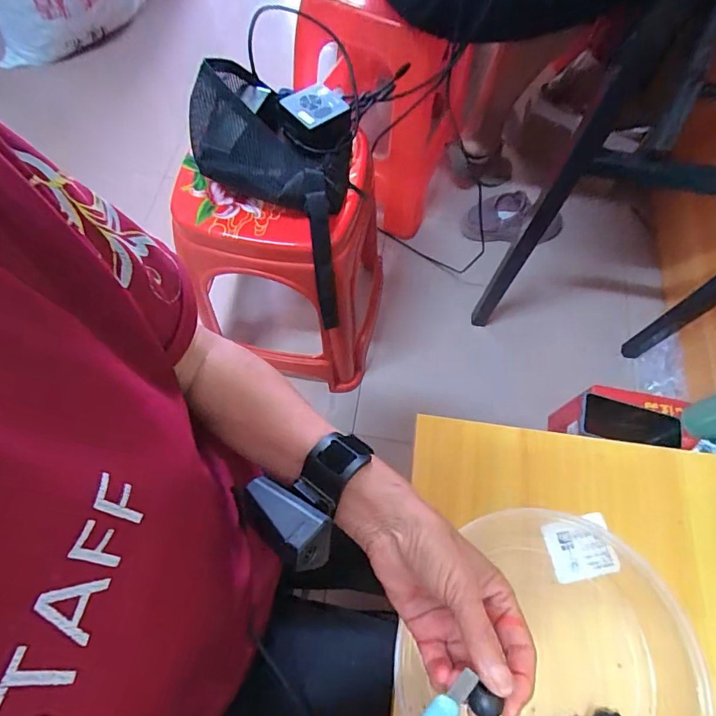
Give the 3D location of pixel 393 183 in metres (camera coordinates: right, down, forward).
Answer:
(0.100, -0.491, 1.282)

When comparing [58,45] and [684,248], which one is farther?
[58,45]

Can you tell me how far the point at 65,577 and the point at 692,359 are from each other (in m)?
1.136

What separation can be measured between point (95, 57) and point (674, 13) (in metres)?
1.383

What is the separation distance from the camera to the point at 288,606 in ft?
1.663

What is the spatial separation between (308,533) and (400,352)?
35.96 inches

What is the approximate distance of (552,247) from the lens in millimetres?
1210

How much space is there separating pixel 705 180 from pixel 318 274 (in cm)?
54.3

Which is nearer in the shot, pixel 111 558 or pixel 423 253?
pixel 111 558

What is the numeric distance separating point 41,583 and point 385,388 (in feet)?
3.320

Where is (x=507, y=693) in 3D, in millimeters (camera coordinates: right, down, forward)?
(75, 169, 230)

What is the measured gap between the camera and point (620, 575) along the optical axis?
392 mm

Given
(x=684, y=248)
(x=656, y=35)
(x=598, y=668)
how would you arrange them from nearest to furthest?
(x=598, y=668), (x=656, y=35), (x=684, y=248)

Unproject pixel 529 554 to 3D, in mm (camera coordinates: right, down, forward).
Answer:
(152, 174, 404)

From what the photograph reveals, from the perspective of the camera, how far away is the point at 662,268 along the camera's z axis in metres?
1.082

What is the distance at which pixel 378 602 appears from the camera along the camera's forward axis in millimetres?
511

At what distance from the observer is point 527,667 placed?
25.5 cm

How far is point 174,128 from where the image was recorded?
1392 mm

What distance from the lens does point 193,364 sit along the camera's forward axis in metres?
0.334

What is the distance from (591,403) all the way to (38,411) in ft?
2.712

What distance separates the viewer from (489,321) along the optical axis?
1.087 metres

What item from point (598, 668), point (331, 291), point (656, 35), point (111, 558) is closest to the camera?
point (111, 558)

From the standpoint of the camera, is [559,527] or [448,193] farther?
[448,193]
